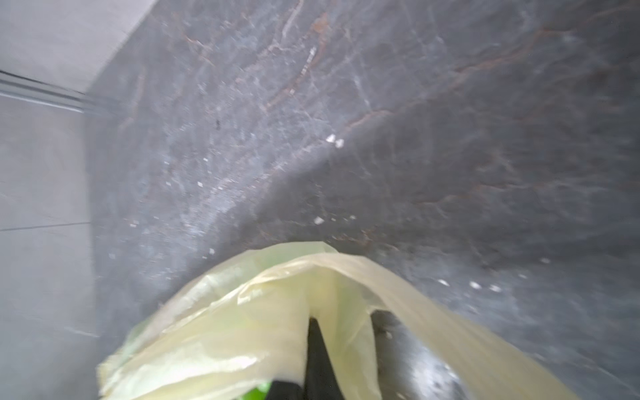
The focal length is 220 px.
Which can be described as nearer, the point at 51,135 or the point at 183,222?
the point at 183,222

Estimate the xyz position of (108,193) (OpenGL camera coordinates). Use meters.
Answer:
(-0.376, 0.013, -0.428)

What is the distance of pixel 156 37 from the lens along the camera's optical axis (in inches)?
11.39

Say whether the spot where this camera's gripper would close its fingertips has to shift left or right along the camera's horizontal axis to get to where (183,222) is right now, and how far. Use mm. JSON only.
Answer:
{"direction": "left", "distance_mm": 145}

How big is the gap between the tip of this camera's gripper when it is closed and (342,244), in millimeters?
67

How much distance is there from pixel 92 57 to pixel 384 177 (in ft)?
1.892

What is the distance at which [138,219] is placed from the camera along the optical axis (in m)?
0.349

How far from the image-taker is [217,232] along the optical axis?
232mm

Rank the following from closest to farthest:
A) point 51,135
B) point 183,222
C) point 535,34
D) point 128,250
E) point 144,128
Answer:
point 535,34 < point 183,222 < point 144,128 < point 128,250 < point 51,135

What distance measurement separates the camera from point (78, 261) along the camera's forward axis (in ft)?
1.832

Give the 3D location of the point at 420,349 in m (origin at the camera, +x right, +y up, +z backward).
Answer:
(0.065, -0.079, -0.127)

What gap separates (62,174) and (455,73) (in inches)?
31.17

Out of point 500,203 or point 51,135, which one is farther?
point 51,135

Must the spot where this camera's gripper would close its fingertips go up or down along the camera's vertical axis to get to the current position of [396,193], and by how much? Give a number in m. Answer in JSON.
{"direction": "up", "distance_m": 0.054}

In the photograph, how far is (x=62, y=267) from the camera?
53.6 centimetres

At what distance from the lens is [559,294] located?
95mm

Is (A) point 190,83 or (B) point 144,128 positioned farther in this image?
(B) point 144,128

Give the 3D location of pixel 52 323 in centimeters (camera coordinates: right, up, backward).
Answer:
(-58.9, -26.7, -51.9)

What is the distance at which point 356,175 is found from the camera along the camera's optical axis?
0.474 ft

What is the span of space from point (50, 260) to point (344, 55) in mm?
757

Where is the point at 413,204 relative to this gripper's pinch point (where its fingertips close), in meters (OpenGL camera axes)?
(0.061, 0.048, -0.032)

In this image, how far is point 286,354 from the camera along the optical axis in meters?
0.074

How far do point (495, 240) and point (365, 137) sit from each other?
0.083m

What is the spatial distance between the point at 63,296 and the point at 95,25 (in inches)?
22.26

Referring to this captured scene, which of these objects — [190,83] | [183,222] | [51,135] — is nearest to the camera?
[190,83]

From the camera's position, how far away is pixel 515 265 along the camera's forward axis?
0.103 metres

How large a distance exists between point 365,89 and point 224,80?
145 millimetres
